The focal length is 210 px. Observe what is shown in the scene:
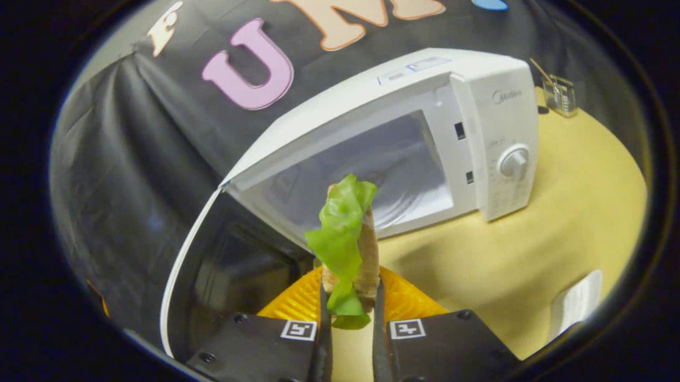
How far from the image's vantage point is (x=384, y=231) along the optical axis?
1.080 ft

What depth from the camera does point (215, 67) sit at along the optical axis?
394 mm

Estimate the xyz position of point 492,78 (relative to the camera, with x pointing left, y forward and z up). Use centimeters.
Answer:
(-12.1, 10.1, 10.2)

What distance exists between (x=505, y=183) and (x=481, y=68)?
0.158 m

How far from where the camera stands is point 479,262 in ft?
0.718

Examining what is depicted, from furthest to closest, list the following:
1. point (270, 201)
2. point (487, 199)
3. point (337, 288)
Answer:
point (270, 201), point (487, 199), point (337, 288)

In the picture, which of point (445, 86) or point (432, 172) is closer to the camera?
point (445, 86)

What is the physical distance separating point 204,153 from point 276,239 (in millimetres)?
548

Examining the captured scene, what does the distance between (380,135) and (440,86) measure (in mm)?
304

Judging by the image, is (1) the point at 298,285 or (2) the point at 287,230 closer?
(1) the point at 298,285

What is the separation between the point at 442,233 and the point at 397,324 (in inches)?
10.57

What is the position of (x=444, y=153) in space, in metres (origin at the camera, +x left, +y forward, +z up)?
(-0.119, 0.204, 0.048)

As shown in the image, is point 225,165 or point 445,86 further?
point 225,165

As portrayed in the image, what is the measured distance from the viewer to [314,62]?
0.406m

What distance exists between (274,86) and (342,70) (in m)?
0.191

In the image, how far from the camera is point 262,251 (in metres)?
0.280

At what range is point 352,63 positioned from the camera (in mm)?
402

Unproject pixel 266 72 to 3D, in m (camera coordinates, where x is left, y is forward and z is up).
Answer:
(0.204, 0.426, 0.357)

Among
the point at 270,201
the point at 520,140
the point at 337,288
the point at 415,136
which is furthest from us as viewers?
the point at 415,136

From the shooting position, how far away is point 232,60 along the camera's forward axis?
38.8 cm

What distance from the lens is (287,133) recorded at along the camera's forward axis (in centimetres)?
25.0

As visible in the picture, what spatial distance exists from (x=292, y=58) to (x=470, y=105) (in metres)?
0.466

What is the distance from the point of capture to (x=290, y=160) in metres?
0.225
